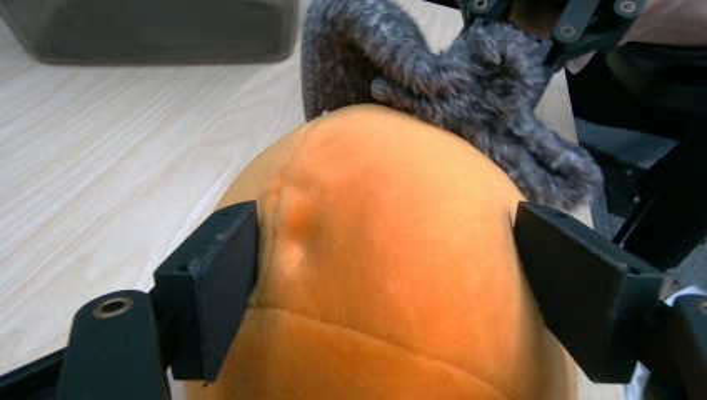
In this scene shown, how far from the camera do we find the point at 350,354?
0.075 meters

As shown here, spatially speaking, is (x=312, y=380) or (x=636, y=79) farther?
(x=636, y=79)

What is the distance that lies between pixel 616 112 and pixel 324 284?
132.0 cm

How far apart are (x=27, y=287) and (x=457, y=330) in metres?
0.187

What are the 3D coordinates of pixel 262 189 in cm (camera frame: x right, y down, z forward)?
(-2.4, -0.3, 9.6)

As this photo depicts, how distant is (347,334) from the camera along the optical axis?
0.251ft

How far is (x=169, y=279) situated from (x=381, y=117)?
0.219 feet

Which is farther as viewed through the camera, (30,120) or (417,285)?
(30,120)

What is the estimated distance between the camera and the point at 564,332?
76mm

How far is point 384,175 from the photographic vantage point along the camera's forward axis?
8.8 cm

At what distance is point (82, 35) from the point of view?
0.251 metres

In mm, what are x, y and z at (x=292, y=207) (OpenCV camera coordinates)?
(-15, 2, 90)

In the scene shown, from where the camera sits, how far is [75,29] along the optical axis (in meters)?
0.247

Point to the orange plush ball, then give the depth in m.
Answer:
(384, 275), 0.078 m

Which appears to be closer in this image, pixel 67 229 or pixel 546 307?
pixel 546 307

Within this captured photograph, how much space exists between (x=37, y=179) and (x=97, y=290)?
86 mm

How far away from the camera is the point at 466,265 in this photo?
80 millimetres

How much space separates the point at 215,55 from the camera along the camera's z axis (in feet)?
0.937
